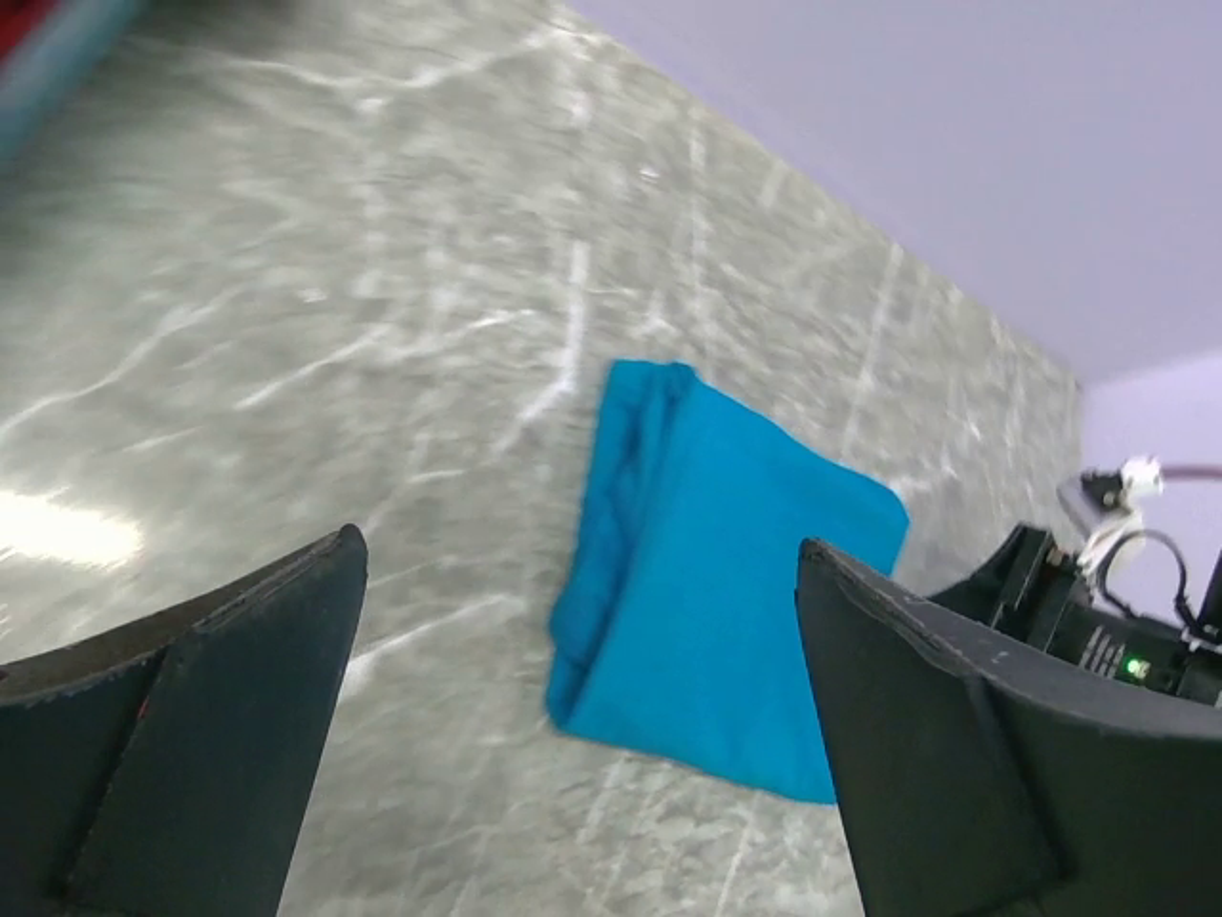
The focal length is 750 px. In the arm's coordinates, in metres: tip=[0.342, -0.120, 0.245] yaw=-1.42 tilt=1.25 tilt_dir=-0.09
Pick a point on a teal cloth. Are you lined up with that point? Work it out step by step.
Teal cloth: pixel (680, 663)
Where the gripper would land if lowered vertically: (292, 622)
Error right in the picture ≈ 0.200 m
Error up in the picture ≈ -0.012 m
Picture right, in the arm's axes = (cos(yaw), sin(yaw)) = (cos(-1.42), sin(-1.42)) = (0.150, -0.989)
Picture up, in the arm's axes = (-sin(yaw), cos(yaw)) = (0.989, 0.150)
Move = error right * picture right + error up * picture up = 0.200 * (0.150, -0.989) + (-0.012) * (0.989, 0.150) = (0.018, -0.200) m
Goal = tip + move = (0.342, -0.120) + (0.018, -0.200) = (0.360, -0.320) m
Distance to move = sqrt(0.018^2 + (-0.200)^2) = 0.201 m
Lined up (within 0.02 m)? 0.201 >= 0.02, so no
